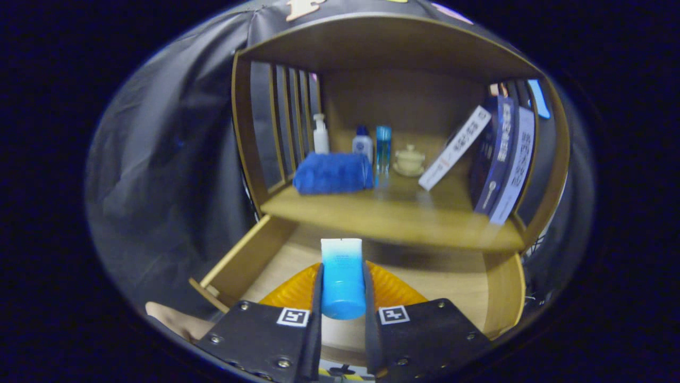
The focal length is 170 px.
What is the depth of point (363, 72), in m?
0.381
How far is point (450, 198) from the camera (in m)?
0.333
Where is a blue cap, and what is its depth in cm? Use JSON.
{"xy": [383, 131], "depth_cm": 39.5}
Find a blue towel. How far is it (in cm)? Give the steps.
Location: (331, 173)
Edges: (295, 173), (372, 173)
Span in the image = 372 - 295 = 77 px
Real span ≈ 15.6 cm
Depth = focal length · real span / span in the image = 170 · 15.6 / 77 = 34.4 cm
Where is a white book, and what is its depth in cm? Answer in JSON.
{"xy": [480, 117], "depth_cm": 21.8}
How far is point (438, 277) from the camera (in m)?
0.285
